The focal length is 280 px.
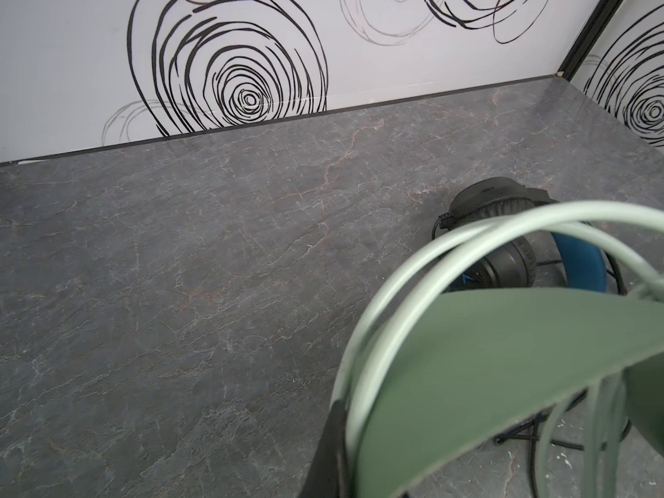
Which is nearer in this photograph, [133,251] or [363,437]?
[363,437]

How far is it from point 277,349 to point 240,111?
1.404ft

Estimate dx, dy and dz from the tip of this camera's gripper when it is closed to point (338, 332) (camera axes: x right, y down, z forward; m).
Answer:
(0.001, 0.038, 0.225)

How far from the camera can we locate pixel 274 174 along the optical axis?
451 mm

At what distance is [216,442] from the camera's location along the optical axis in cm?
26.7

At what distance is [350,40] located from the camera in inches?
19.75

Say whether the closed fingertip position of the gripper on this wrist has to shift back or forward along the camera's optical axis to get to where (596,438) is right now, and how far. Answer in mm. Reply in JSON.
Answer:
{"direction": "forward", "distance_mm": 27}

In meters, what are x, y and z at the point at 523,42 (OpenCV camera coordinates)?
(0.421, -0.424, 0.581)

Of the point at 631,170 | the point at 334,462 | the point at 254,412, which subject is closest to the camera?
the point at 334,462

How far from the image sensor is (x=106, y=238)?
1.279ft

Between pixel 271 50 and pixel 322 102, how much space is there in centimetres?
12.5

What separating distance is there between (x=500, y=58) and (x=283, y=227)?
0.610 m

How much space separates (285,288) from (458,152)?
1.235 feet

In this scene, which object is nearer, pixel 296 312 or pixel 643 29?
pixel 296 312

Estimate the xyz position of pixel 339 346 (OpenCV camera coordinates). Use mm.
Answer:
(9, 102, 310)

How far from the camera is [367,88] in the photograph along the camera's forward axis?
570 millimetres

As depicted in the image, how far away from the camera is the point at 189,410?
28.2 cm

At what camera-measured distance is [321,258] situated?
0.370 meters

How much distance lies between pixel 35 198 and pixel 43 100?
143 millimetres

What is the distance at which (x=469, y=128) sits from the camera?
1.703 feet

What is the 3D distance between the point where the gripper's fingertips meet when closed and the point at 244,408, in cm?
23.1

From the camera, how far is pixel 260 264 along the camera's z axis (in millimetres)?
366

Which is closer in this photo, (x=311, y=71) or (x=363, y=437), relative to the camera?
(x=363, y=437)

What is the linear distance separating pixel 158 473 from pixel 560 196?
0.615m

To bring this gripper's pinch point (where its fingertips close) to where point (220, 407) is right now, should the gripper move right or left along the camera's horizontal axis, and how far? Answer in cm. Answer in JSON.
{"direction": "left", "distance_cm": 11.6}

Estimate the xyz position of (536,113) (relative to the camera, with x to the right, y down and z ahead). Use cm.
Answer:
(42.7, -26.3, 54.8)

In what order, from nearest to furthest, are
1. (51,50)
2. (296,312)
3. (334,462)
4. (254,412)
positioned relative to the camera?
(334,462) < (254,412) < (296,312) < (51,50)
